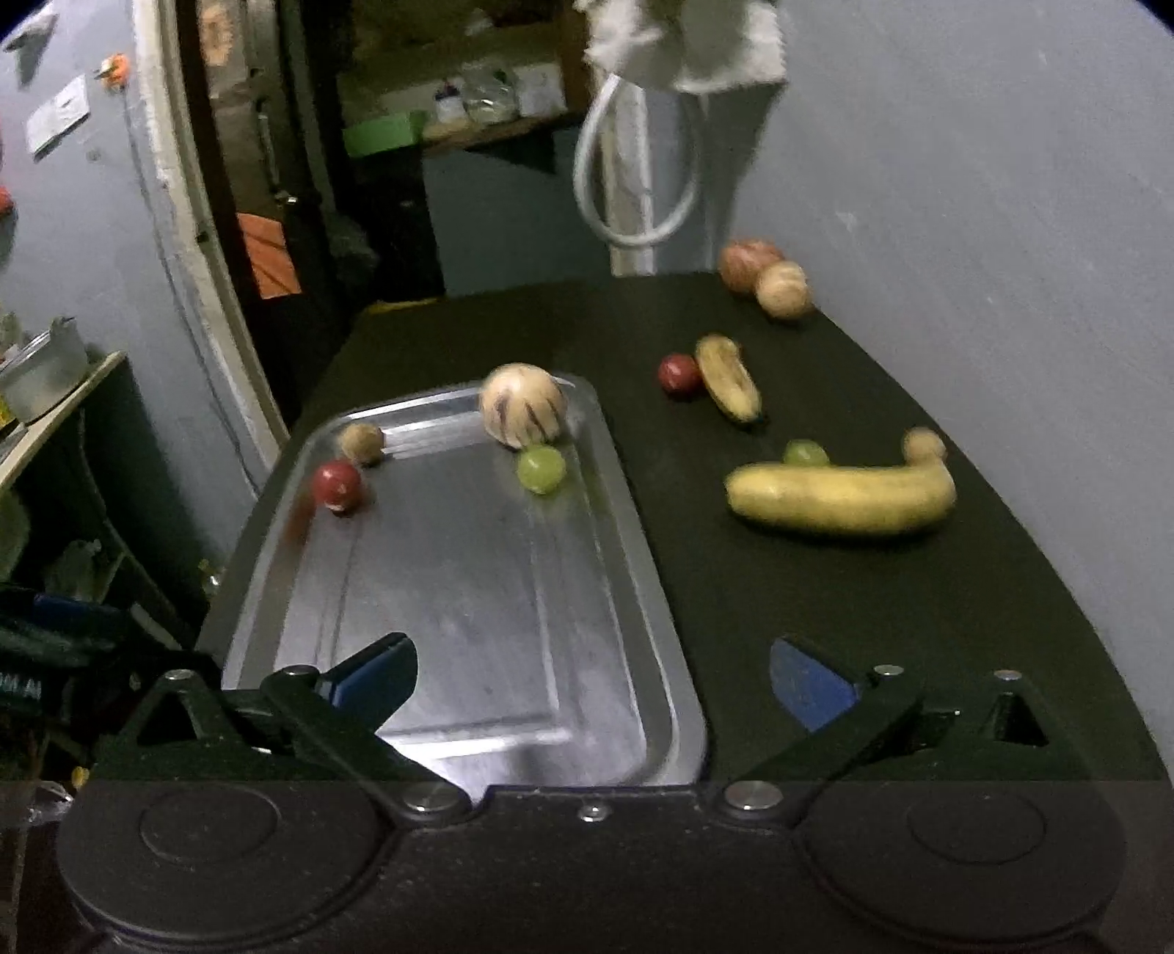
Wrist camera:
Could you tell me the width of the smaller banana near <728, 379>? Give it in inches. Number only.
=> 1.2
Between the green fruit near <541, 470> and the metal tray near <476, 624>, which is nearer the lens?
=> metal tray
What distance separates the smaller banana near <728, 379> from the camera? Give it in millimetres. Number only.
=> 334
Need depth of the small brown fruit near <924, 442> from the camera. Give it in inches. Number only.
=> 11.1
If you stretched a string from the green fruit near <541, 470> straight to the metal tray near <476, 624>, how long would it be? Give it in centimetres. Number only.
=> 9.4
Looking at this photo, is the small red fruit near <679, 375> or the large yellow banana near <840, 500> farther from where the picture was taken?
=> small red fruit
